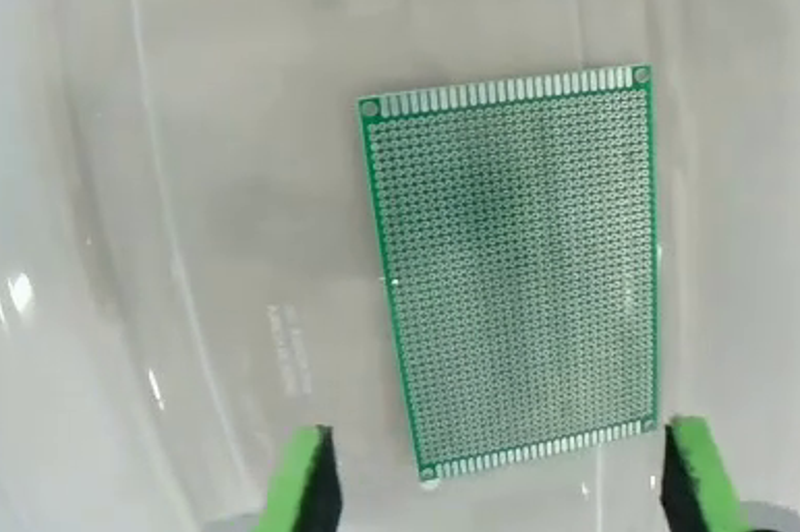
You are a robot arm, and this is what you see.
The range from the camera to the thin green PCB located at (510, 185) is 7.8 inches.
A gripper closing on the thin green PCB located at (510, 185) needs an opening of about 3.1 inches.
